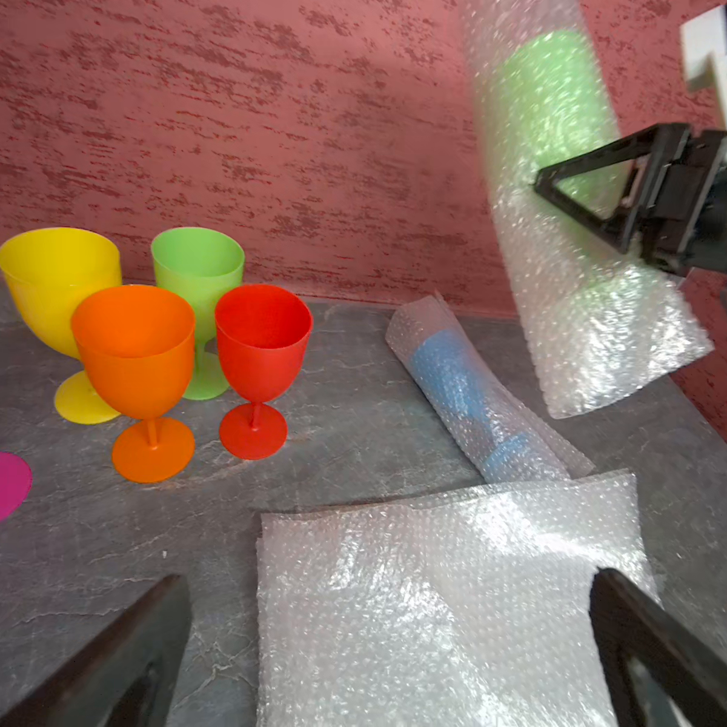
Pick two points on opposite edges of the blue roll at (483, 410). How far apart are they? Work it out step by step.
Physical size ≈ 28.1 cm
Opposite edges: (394, 313), (546, 480)
Apparent size = √((546 - 394)² + (480 - 313)²) = 226 px
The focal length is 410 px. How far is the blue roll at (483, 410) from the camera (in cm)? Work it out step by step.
Depth = focal length × physical size / apparent size = 410 × 28.1 / 226 = 51.0 cm
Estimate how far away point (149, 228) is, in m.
0.56
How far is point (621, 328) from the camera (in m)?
0.27
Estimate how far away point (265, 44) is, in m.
0.45
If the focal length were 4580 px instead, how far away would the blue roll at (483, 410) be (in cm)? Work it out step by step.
Depth = focal length × physical size / apparent size = 4580 × 28.1 / 226 = 569.5 cm
